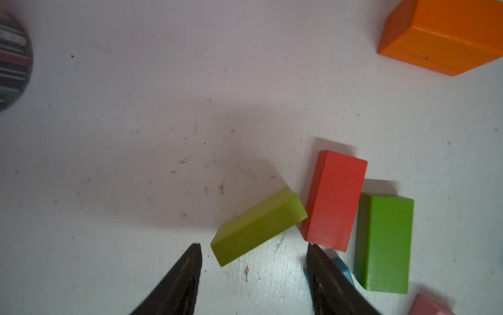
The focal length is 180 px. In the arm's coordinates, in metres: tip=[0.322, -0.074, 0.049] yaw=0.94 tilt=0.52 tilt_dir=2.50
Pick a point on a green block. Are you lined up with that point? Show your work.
Green block: at (280, 211)
Where the gripper would land: (252, 241)
Offset right in the picture ≈ 0.018 m
Offset up in the picture ≈ 0.017 m
Picture right, in the arm's axes = (cos(yaw), sin(yaw)) = (cos(0.94), sin(0.94)) = (0.590, 0.808)
Picture up, in the arm's axes = (-sin(yaw), cos(yaw)) = (-0.808, 0.590)
Move = offset right × picture right + offset up × picture up = 0.018 × (0.590, 0.808) + 0.017 × (-0.808, 0.590) = (-0.003, 0.025) m
Goal = tip + move = (0.322, -0.074) + (-0.003, 0.025) = (0.319, -0.049) m
Distance to move = √((-0.003)² + 0.025²) = 0.025 m
Lined up (within 0.02 m)? 0.025 ≥ 0.02, so no
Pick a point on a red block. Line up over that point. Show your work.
Red block: at (339, 172)
Where the gripper would land: (252, 241)
Offset right in the picture ≈ 0.060 m
Offset up in the picture ≈ 0.040 m
Picture right, in the arm's axes = (cos(yaw), sin(yaw)) = (cos(0.94), sin(0.94)) = (0.590, 0.808)
Picture up, in the arm's axes = (-sin(yaw), cos(yaw)) = (-0.808, 0.590)
Move = offset right × picture right + offset up × picture up = 0.060 × (0.590, 0.808) + 0.040 × (-0.808, 0.590) = (0.003, 0.072) m
Goal = tip + move = (0.322, -0.074) + (0.003, 0.072) = (0.325, -0.002) m
Distance to move = √(0.003² + 0.072²) = 0.072 m
Lined up already (within 0.02 m)? 0.072 ≥ 0.02, so no
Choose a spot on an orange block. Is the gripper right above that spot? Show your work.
Orange block: at (444, 36)
Where the gripper would land: (252, 241)
Offset right in the picture ≈ 0.115 m
Offset up in the picture ≈ 0.116 m
Picture right, in the arm's axes = (cos(yaw), sin(yaw)) = (cos(0.94), sin(0.94)) = (0.590, 0.808)
Picture up, in the arm's axes = (-sin(yaw), cos(yaw)) = (-0.808, 0.590)
Move = offset right × picture right + offset up × picture up = 0.115 × (0.590, 0.808) + 0.116 × (-0.808, 0.590) = (-0.026, 0.161) m
Goal = tip + move = (0.322, -0.074) + (-0.026, 0.161) = (0.296, 0.087) m
Distance to move = √((-0.026)² + 0.161²) = 0.163 m
Lined up (within 0.02 m)? 0.163 ≥ 0.02, so no
